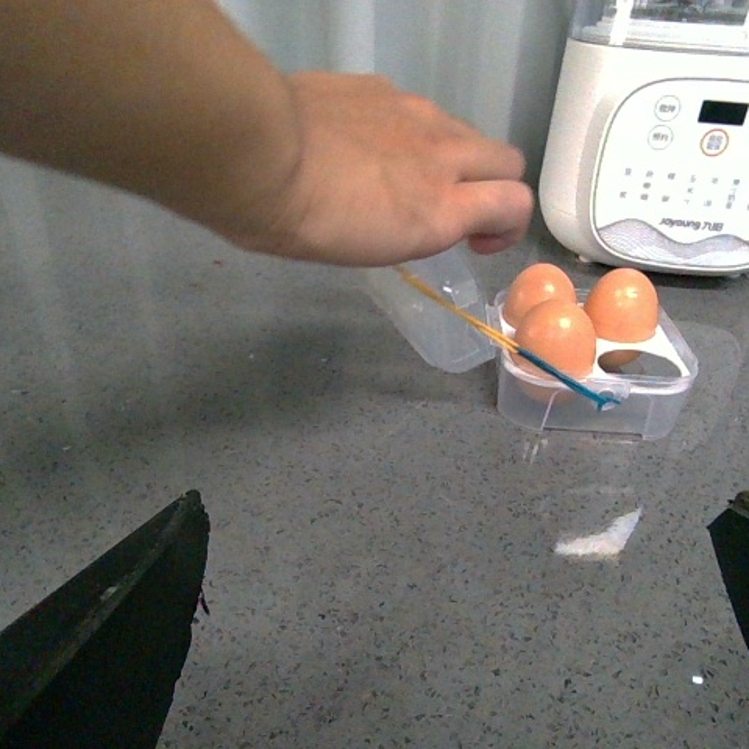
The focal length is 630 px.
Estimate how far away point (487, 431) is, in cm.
32.2
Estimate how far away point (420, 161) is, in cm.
21.5
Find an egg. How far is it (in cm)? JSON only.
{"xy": [542, 281], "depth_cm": 34.0}
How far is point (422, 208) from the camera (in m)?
0.209
